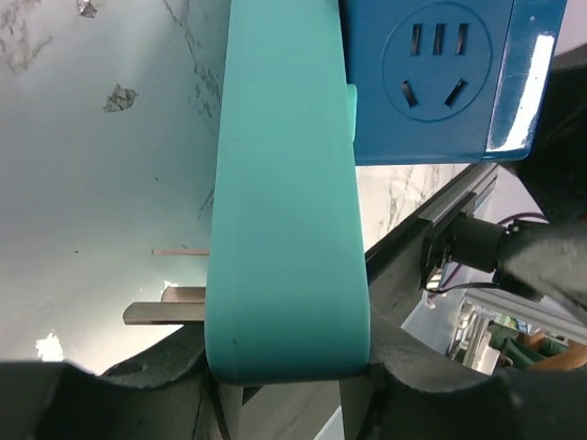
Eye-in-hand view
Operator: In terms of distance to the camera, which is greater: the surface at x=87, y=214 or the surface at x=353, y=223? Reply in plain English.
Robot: Comparing how far the surface at x=87, y=214 and the surface at x=353, y=223 are from the camera, the farther is the surface at x=87, y=214.
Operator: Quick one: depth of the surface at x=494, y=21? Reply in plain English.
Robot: The camera is separated from the surface at x=494, y=21 by 4in.
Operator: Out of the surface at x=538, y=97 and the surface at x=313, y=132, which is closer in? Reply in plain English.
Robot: The surface at x=538, y=97 and the surface at x=313, y=132 differ in depth, and the closer of them is the surface at x=313, y=132.
